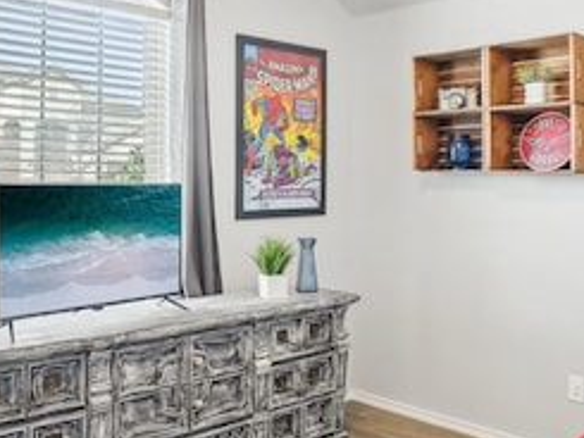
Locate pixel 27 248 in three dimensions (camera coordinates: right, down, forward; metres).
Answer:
(-0.99, 0.11, 2.67)

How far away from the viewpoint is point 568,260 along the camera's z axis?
11.1 feet

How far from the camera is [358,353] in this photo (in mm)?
4395

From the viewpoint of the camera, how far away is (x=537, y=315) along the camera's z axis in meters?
3.52

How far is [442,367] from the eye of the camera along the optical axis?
3952 millimetres

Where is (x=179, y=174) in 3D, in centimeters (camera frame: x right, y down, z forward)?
(-55, -22, 345)

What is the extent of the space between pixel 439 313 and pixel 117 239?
193 centimetres

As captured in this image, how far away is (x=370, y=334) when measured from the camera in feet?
14.2

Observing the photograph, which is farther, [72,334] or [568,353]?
[568,353]

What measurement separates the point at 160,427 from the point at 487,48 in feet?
7.64

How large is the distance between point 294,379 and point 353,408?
3.56 feet

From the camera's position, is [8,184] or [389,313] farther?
[389,313]

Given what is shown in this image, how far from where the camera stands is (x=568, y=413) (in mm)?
3387

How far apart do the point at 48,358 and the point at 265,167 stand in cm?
171

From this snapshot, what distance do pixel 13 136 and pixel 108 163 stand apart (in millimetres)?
452

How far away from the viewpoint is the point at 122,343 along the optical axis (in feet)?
8.85

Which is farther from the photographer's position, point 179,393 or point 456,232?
point 456,232

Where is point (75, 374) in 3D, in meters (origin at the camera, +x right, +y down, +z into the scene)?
(-0.79, 0.57, 2.60)

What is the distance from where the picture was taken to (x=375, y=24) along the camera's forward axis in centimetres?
421

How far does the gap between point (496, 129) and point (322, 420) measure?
5.56 ft

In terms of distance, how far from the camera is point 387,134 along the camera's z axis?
4170 millimetres

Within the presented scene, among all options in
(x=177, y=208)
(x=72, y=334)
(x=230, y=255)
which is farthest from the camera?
(x=230, y=255)

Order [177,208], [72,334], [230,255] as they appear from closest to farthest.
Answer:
[72,334] → [177,208] → [230,255]
